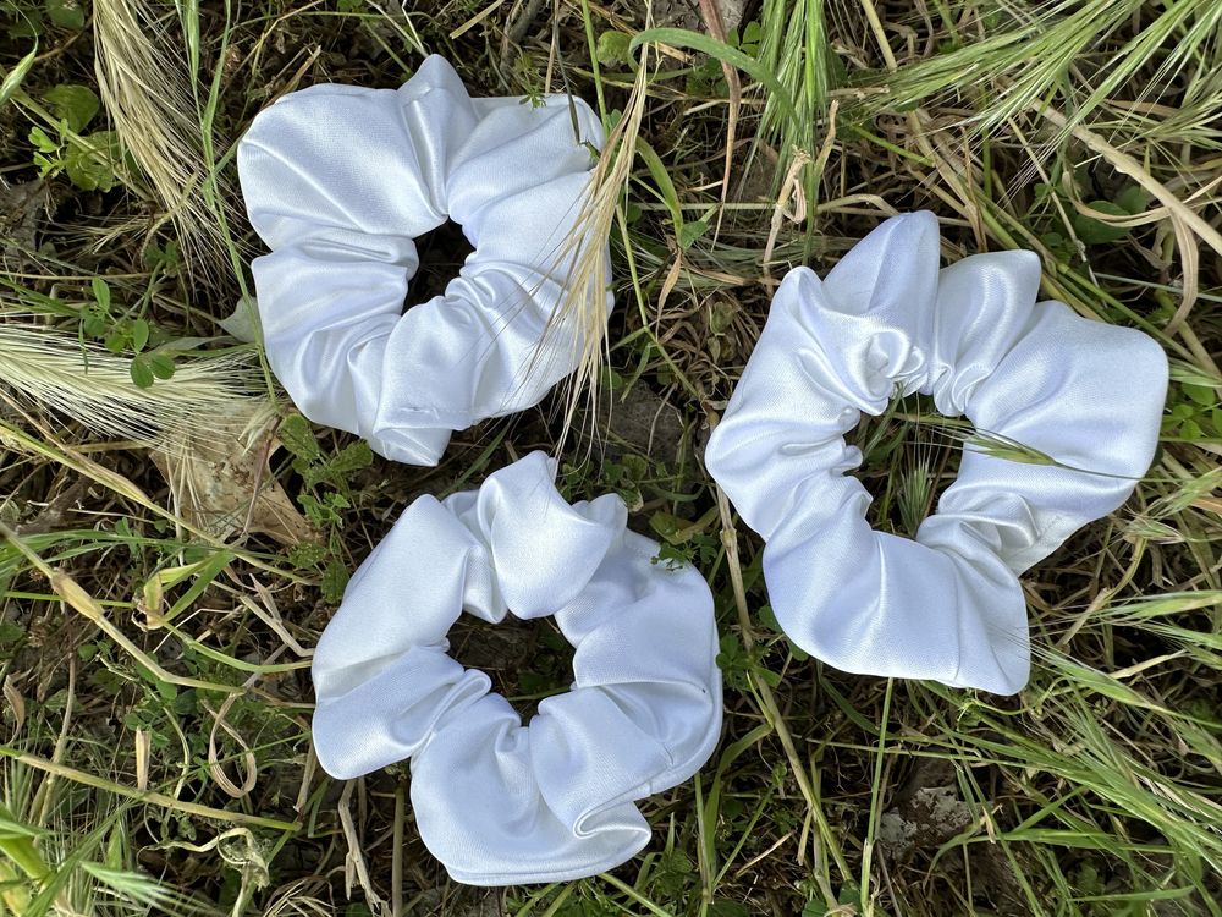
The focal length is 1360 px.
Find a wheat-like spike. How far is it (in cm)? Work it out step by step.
Pixel: (592, 250)
Endpoints: (562, 440), (643, 48)
Size in pixels = √((643 − 562)² + (440 − 48)²) = 400 px
True size ≈ 8.9 cm
Distance from the camera = focal length × true size ÷ size in pixels = 1360 × 8.9 ÷ 400 = 30.3 cm
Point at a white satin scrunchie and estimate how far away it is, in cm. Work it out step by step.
Pixel: (987, 499)
Endpoints: (834, 664), (1020, 253)
Size in pixels = √((1020 − 834)² + (664 − 253)²) = 451 px
True size ≈ 11.1 cm
Distance from the camera = focal length × true size ÷ size in pixels = 1360 × 11.1 ÷ 451 = 33.5 cm
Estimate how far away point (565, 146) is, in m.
0.354
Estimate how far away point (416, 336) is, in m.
0.348
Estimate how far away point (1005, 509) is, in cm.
33.5
